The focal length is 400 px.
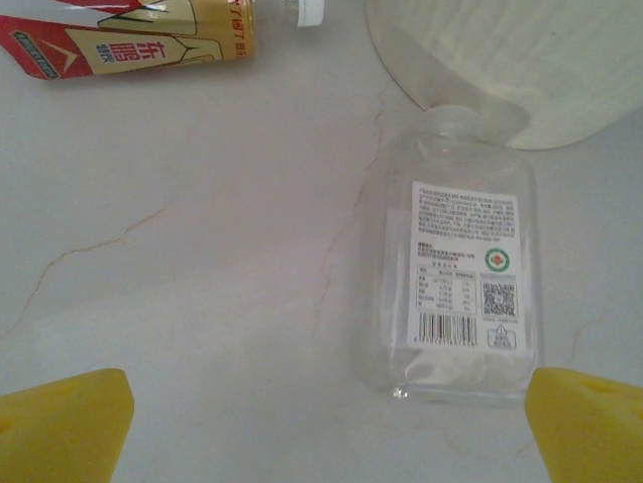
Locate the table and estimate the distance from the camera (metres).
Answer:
[202, 283], 0.230 metres

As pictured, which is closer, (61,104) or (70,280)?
(70,280)

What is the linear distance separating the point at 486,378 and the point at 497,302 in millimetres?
37

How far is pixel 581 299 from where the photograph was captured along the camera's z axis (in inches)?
10.14

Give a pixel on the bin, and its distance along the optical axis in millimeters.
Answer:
(524, 60), 198 millimeters

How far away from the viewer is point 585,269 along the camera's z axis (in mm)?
263

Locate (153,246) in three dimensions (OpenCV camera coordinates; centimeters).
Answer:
(-9.8, 0.3, 23.2)

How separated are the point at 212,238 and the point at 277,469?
13.3 centimetres

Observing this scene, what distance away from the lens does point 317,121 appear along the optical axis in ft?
0.871

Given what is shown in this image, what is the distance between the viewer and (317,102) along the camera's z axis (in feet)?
0.883

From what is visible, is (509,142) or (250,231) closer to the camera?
(250,231)

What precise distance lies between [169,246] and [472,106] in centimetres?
20.3

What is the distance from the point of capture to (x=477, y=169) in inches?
8.46

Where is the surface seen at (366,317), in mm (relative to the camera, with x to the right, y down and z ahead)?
(26, 44, 231)

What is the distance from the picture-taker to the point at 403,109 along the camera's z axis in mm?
276

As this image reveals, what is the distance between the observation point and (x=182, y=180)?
0.800 feet

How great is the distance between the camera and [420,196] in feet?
0.672

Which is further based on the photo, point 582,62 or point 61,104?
point 61,104

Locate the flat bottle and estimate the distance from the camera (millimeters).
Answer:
(458, 277), 198 millimeters

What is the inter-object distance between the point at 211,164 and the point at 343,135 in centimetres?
8.8
